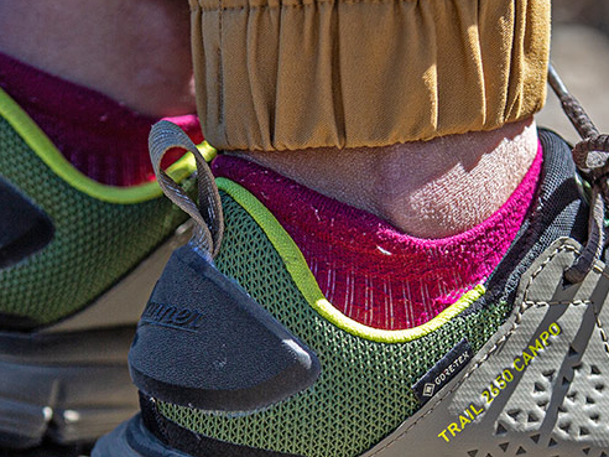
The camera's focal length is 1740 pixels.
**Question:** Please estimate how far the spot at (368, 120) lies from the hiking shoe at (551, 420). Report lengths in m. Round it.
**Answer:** 0.11

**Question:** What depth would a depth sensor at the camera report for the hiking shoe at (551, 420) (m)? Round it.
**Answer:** 0.54

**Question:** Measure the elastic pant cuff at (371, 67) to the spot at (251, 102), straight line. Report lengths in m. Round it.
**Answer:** 0.04

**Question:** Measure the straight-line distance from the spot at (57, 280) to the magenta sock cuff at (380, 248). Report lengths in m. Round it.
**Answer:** 0.13

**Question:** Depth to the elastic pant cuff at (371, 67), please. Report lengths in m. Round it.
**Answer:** 0.49

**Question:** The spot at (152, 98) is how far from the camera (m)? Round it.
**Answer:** 0.61

